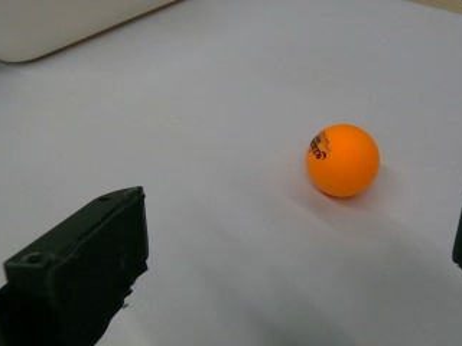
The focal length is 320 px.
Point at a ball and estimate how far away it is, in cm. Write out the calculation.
Position in the image: (341, 160)
Edge pixels: (315, 187), (367, 135)
Size in the image = √((367 − 315)² + (187 − 135)²) = 74 px
Real size ≈ 3.8 cm
Distance = focal length × real size / size in the image = 320 × 3.8 / 74 = 16.4 cm
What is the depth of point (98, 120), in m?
0.24
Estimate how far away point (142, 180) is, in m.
0.20
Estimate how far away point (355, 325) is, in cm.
13.6
